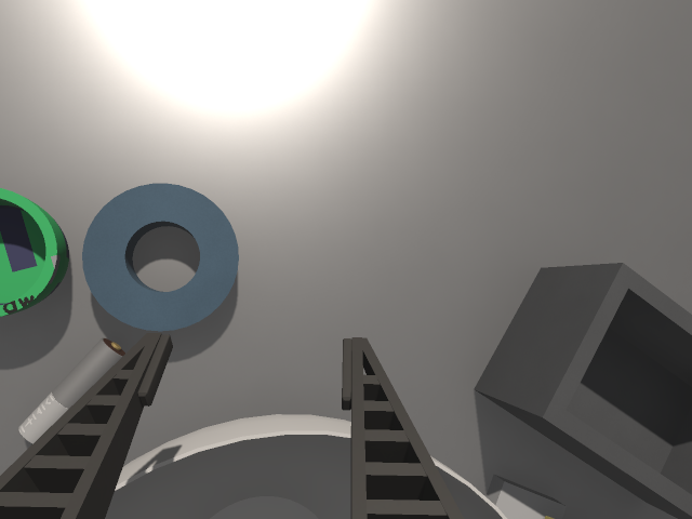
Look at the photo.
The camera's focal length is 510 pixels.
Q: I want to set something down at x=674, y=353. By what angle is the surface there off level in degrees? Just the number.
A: 90
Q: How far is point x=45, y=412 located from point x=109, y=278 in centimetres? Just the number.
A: 6.3
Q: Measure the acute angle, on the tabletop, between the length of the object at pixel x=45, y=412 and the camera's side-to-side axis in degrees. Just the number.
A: 49
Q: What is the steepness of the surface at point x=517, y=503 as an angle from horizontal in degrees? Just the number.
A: 0
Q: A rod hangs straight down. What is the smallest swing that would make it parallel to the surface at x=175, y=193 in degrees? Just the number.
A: 90
